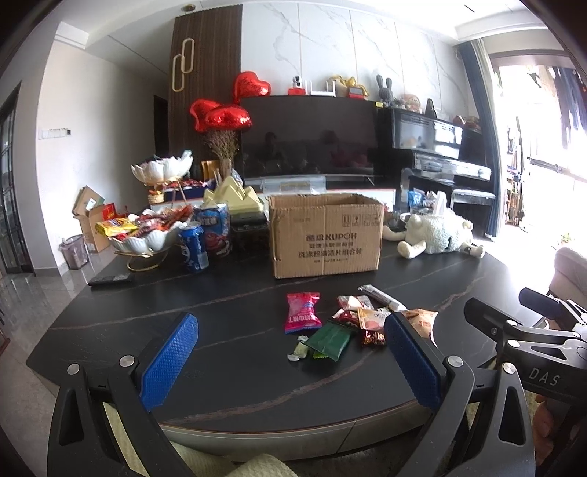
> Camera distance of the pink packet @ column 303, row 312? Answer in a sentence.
The pink packet @ column 303, row 312 lies at roughly 34.6 cm from the camera.
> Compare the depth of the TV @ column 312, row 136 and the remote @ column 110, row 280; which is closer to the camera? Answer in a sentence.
Depth-wise, of the TV @ column 312, row 136 and the remote @ column 110, row 280, the nearer is the remote.
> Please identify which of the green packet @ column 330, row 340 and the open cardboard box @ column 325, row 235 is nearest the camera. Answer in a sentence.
Between the open cardboard box @ column 325, row 235 and the green packet @ column 330, row 340, the nearer to the camera turns out to be the green packet.
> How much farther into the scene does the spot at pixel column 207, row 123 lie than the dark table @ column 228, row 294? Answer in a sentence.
Depth-wise, the spot at pixel column 207, row 123 exceeds the dark table @ column 228, row 294 by 91.6 cm.
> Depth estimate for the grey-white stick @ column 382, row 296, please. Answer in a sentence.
In this image, the depth of the grey-white stick @ column 382, row 296 is roughly 37.9 cm.
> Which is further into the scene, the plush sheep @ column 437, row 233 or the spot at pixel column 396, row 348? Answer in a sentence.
Between the plush sheep @ column 437, row 233 and the spot at pixel column 396, row 348, the greater distance from the camera belongs to the plush sheep @ column 437, row 233.
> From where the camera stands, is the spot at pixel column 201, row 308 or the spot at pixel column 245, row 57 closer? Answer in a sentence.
Measured from the camera, the closer of the spot at pixel column 201, row 308 and the spot at pixel column 245, row 57 is the spot at pixel column 201, row 308.
